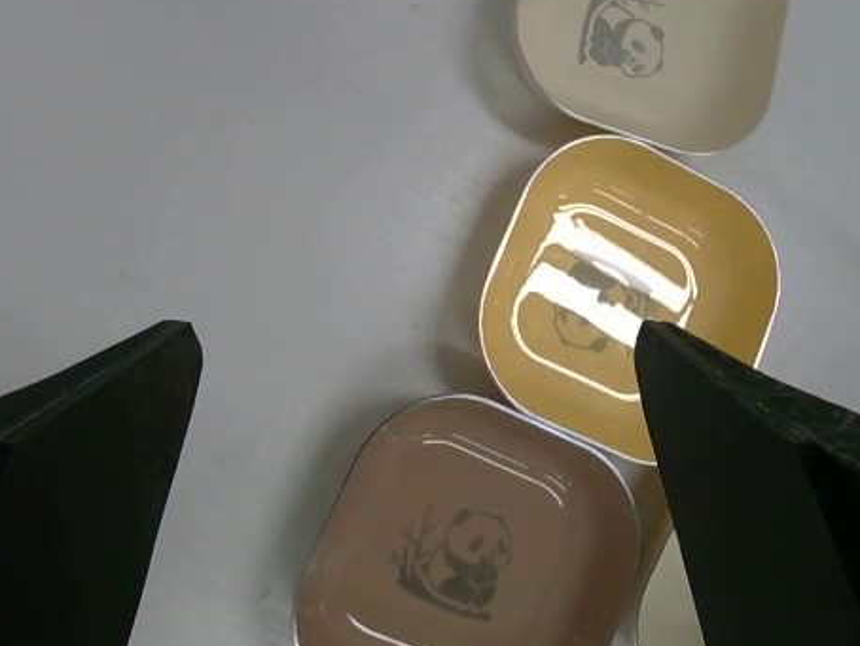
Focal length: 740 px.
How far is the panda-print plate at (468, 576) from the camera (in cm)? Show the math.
Physical size ≈ 14.9 cm
Edges: (315, 548), (637, 548)
Apparent size = 637 − 315 = 322 px
Distance from the camera = focal length × physical size / apparent size = 740 × 14.9 / 322 = 34.2 cm
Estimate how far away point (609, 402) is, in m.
0.376
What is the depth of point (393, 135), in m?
0.368
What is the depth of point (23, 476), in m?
0.089
